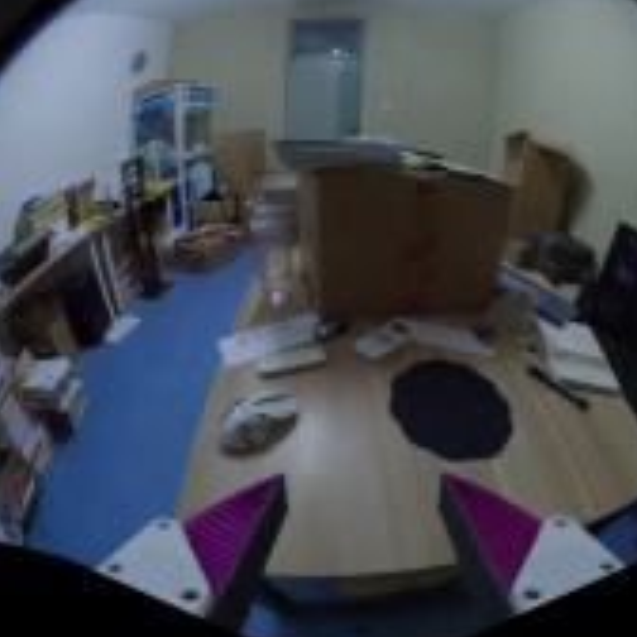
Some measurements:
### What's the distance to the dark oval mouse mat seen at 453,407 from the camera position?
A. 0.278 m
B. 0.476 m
B

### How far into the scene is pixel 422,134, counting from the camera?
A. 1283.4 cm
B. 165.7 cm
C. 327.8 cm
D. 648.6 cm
C

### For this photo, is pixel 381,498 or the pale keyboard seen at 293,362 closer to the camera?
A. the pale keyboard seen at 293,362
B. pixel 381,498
B

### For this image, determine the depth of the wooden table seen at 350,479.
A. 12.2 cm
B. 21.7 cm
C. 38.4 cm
C

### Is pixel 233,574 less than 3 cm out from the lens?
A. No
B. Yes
A

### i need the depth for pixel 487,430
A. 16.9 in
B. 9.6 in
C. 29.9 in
A

